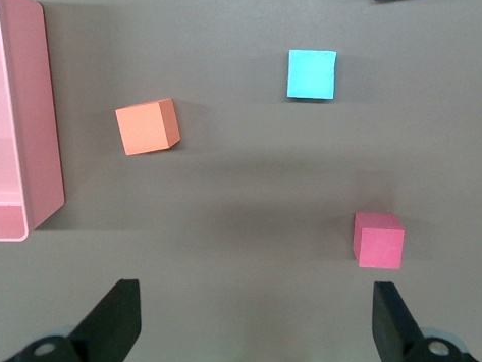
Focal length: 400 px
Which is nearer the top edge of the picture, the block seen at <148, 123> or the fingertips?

The block seen at <148, 123> is nearer the top of the picture than the fingertips.

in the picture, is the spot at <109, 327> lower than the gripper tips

Yep.

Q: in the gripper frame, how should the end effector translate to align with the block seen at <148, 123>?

Just 165 millimetres to the left and 54 millimetres up.

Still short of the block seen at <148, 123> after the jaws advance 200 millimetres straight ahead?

yep

